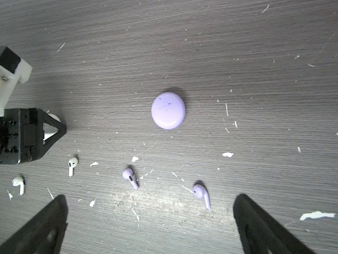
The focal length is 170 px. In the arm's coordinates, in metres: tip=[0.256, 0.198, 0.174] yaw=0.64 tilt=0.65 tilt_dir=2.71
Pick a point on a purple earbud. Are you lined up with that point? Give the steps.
Purple earbud: at (129, 176)
Spot straight below the gripper: (189, 153)
Error right in the picture ~ -0.086 m
Error up in the picture ~ -0.035 m
Picture right, in the arm's axes = (cos(yaw), sin(yaw)) = (cos(0.64), sin(0.64)) = (0.802, 0.597)
Picture up, in the arm's axes = (-sin(yaw), cos(yaw)) = (-0.597, 0.802)
Move = error right * picture right + error up * picture up = -0.086 * (0.802, 0.597) + (-0.035) * (-0.597, 0.802) = (-0.048, -0.079) m
New position = tip + move = (0.256, 0.198) + (-0.048, -0.079) = (0.208, 0.119) m
Length of the move = sqrt((-0.048)**2 + (-0.079)**2) = 0.092 m
Lined up (within 0.02 m)? 0.092 >= 0.02, so no
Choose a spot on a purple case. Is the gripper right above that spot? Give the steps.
Purple case: at (168, 110)
Spot straight below the gripper: (189, 153)
Error right in the picture ~ -0.024 m
Error up in the picture ~ 0.057 m
Picture right, in the arm's axes = (cos(yaw), sin(yaw)) = (cos(0.64), sin(0.64)) = (0.802, 0.597)
Picture up, in the arm's axes = (-sin(yaw), cos(yaw)) = (-0.597, 0.802)
Move = error right * picture right + error up * picture up = -0.024 * (0.802, 0.597) + 0.057 * (-0.597, 0.802) = (-0.053, 0.031) m
New position = tip + move = (0.256, 0.198) + (-0.053, 0.031) = (0.203, 0.229) m
Length of the move = sqrt((-0.053)**2 + 0.031**2) = 0.061 m
Lined up (within 0.02 m)? 0.061 >= 0.02, so no
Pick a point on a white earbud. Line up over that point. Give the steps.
White earbud: at (72, 165)
Spot straight below the gripper: (189, 153)
Error right in the picture ~ -0.191 m
Error up in the picture ~ -0.025 m
Picture right, in the arm's axes = (cos(yaw), sin(yaw)) = (cos(0.64), sin(0.64)) = (0.802, 0.597)
Picture up, in the arm's axes = (-sin(yaw), cos(yaw)) = (-0.597, 0.802)
Move = error right * picture right + error up * picture up = -0.191 * (0.802, 0.597) + (-0.025) * (-0.597, 0.802) = (-0.138, -0.134) m
New position = tip + move = (0.256, 0.198) + (-0.138, -0.134) = (0.118, 0.064) m
Length of the move = sqrt((-0.138)**2 + (-0.134)**2) = 0.192 m
Already lined up (within 0.02 m)? 0.192 >= 0.02, so no
